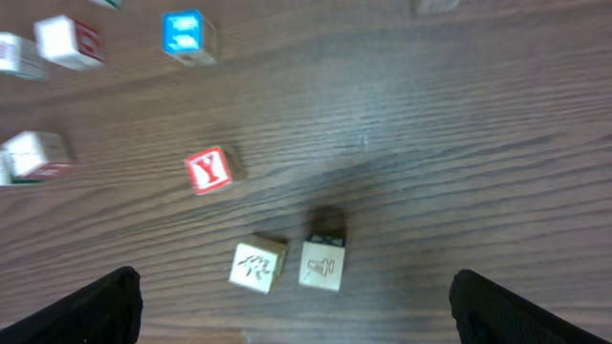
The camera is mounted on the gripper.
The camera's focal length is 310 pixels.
distance from fingertips to the cream cube located at (69,39) - 28.6 cm
